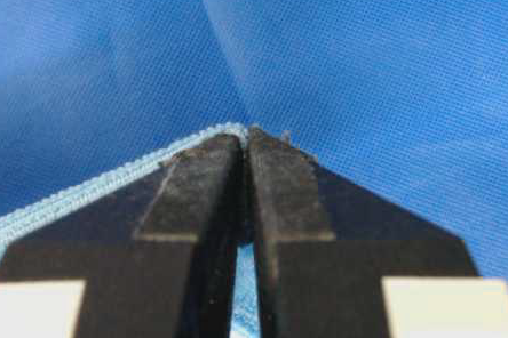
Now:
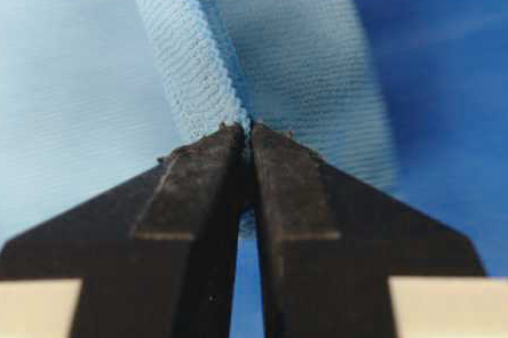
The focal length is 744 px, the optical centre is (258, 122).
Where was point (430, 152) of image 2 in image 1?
out of view
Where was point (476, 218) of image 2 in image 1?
out of view
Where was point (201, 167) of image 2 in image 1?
on the gripper
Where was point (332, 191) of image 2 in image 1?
on the gripper
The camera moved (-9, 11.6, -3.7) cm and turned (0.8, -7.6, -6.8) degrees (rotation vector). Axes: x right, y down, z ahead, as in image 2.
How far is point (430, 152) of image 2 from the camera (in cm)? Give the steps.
In image 1: out of view, so can't triangulate
Depth ≈ 24.7 cm
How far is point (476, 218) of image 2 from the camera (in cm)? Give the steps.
In image 1: out of view, so can't triangulate
Depth ≈ 24.1 cm
